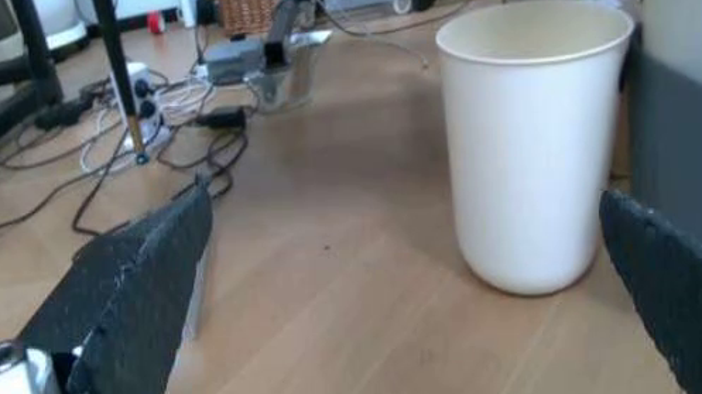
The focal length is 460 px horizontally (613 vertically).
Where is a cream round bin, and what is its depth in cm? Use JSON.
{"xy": [528, 69], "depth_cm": 47.1}
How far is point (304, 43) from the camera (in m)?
1.732
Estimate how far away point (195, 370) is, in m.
0.597
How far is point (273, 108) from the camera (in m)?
1.262
